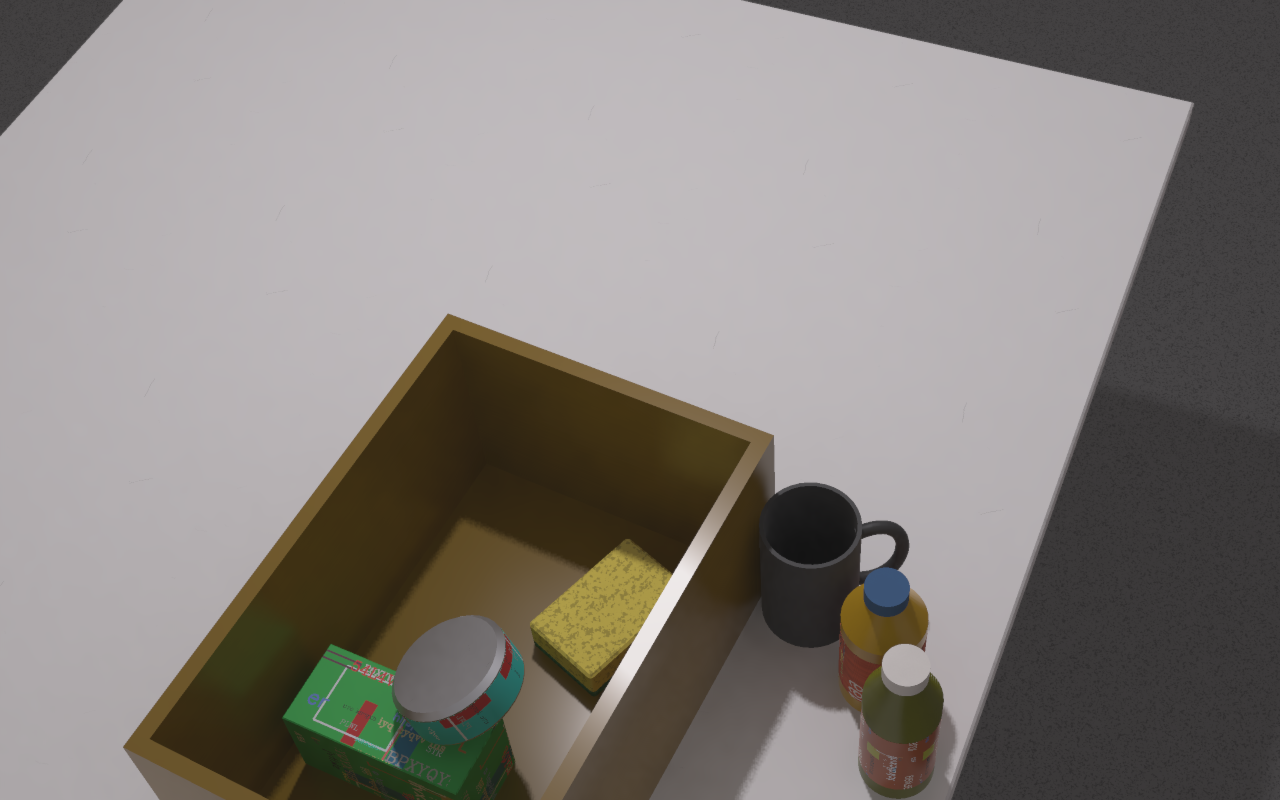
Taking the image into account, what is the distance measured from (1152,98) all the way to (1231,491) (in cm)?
66.3

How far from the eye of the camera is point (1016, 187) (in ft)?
4.96

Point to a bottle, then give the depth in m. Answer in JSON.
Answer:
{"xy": [877, 627], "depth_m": 1.137}

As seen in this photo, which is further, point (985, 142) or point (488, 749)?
point (985, 142)

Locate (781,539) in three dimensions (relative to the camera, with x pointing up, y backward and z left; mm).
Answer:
(-101, -1248, -103)

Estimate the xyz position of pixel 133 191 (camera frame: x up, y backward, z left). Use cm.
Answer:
(19.2, -158.9, 46.8)

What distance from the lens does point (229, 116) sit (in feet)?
5.39

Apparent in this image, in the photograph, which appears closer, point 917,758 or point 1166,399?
point 917,758

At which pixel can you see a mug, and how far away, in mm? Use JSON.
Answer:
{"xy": [813, 539], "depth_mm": 1259}

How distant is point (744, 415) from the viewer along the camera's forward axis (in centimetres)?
138.2

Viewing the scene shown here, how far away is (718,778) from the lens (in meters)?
1.19

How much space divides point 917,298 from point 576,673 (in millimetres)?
449

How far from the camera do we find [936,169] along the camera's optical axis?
1.53 metres

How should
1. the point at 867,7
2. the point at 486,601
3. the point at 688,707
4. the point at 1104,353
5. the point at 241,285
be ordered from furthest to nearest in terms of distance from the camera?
1. the point at 867,7
2. the point at 241,285
3. the point at 1104,353
4. the point at 486,601
5. the point at 688,707

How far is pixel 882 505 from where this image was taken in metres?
1.32

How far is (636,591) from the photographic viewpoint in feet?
4.11

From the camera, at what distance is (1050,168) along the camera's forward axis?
1522 mm

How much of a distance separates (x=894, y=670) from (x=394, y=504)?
0.39 m

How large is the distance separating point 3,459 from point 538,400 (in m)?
0.48
